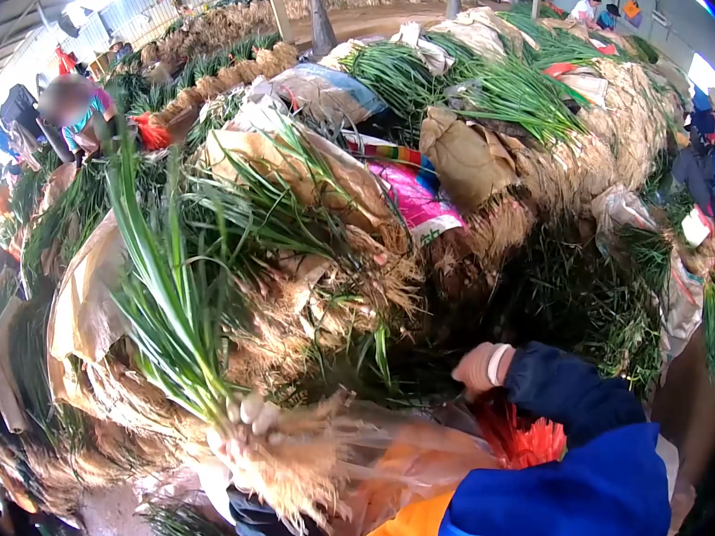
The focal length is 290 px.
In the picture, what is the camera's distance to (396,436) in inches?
15.94

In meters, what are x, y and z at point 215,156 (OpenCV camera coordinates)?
(-0.362, -0.285, 0.627)

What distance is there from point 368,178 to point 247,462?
461 mm

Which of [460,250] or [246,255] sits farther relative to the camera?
[460,250]

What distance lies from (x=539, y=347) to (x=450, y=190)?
0.455 metres

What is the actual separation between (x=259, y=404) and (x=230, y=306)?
28.0cm

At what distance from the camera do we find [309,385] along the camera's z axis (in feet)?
1.900

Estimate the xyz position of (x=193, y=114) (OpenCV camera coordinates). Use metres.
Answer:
(-1.051, -0.990, 1.416)

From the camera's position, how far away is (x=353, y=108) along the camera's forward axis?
84.0 centimetres

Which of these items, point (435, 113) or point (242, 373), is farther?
point (435, 113)

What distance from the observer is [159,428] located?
425 mm

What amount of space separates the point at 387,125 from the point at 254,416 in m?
0.846

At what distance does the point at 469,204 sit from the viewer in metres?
0.657

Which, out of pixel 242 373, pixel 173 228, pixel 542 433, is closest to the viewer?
pixel 173 228

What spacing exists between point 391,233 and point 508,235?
364mm

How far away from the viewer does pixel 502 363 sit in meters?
0.349

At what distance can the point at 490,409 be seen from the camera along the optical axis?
1.613 feet

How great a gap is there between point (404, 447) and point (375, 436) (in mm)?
50

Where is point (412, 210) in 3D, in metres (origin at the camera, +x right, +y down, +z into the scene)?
(0.106, -0.109, 0.532)

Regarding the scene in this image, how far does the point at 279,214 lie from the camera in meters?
0.470

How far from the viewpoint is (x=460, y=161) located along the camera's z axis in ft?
2.180

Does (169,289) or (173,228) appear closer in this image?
(169,289)

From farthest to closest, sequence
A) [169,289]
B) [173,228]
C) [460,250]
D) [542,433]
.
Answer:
1. [460,250]
2. [542,433]
3. [173,228]
4. [169,289]
